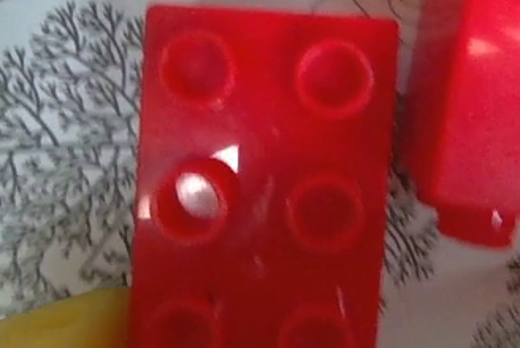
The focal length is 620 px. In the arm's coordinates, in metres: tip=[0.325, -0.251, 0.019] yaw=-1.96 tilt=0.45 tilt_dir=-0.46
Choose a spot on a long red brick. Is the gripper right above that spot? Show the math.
Long red brick: pixel (262, 229)
Spot straight below the gripper: (343, 311)
Offset right in the picture ~ -0.010 m
Offset up in the picture ~ 0.016 m
Picture right, in the arm's axes = (cos(yaw), sin(yaw)) = (cos(-1.96), sin(-1.96)) = (-0.379, -0.925)
Picture up, in the arm's axes = (-sin(yaw), cos(yaw)) = (0.925, -0.379)
Move = offset right * picture right + offset up * picture up = -0.010 * (-0.379, -0.925) + 0.016 * (0.925, -0.379) = (0.019, 0.003) m
Target = tip + move = (0.325, -0.251) + (0.019, 0.003) = (0.344, -0.248) m
Length of the move = sqrt(0.019**2 + 0.003**2) = 0.019 m
Lined up (within 0.02 m)? 0.019 < 0.02, so yes
